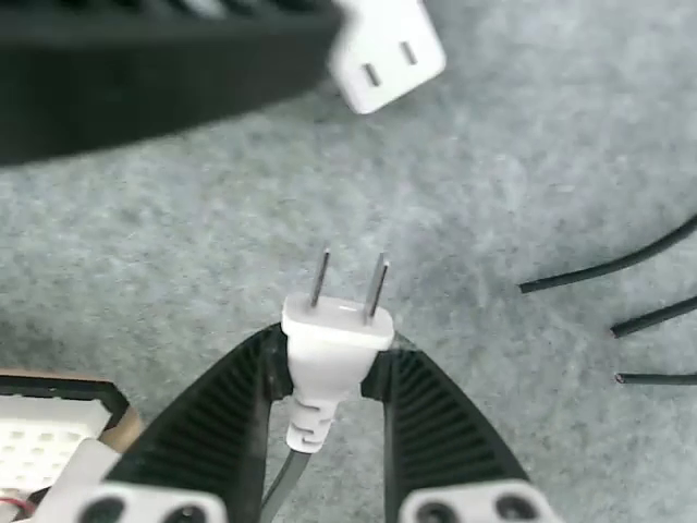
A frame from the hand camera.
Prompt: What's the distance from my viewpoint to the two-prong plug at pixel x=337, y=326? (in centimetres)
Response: The depth is 11 centimetres.

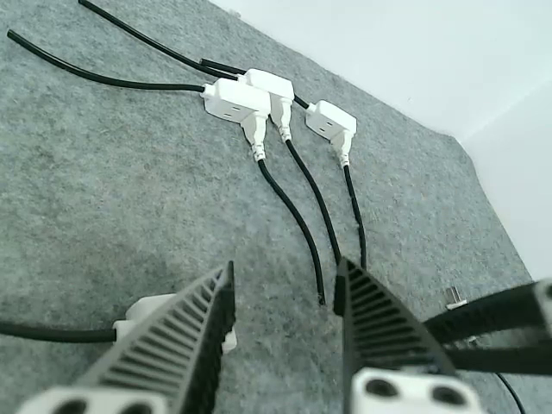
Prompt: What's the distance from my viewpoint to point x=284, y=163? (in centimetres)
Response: The depth is 35 centimetres.

